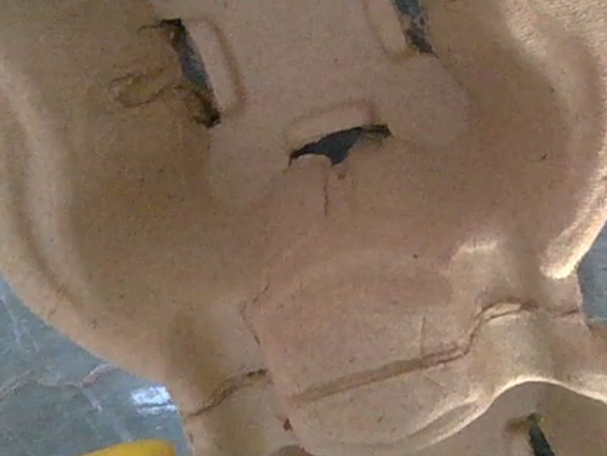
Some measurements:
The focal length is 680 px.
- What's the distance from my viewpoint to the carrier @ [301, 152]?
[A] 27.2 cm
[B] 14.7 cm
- B
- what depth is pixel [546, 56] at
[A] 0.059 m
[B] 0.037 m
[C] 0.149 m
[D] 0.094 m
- D
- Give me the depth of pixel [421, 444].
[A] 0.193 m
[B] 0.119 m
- B
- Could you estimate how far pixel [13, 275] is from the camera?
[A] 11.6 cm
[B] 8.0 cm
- A
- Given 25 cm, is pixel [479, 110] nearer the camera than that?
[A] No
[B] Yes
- B
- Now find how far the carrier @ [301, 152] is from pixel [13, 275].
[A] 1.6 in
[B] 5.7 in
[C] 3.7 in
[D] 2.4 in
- D
